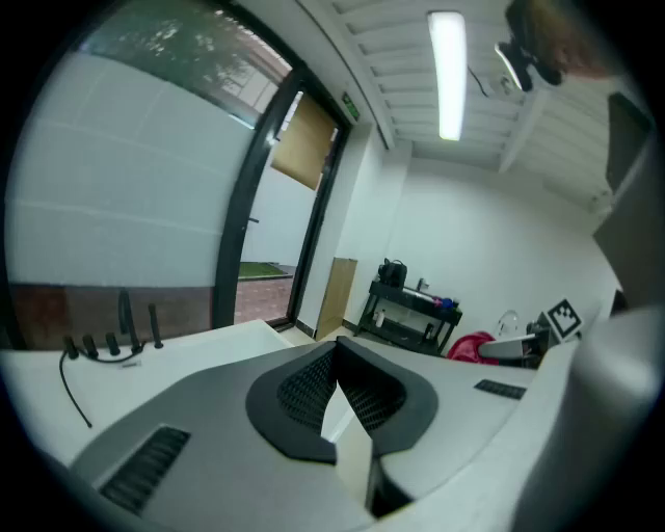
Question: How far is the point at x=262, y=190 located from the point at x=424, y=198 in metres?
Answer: 1.83 m

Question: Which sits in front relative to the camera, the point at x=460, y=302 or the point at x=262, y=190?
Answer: the point at x=262, y=190

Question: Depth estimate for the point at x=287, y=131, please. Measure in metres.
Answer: 0.98 m

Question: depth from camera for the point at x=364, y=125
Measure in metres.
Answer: 1.40 m

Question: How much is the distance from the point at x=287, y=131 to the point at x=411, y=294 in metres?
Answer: 1.83 m

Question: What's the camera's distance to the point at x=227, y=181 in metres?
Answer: 0.80 m

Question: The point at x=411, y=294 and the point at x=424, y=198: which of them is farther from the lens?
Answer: the point at x=424, y=198

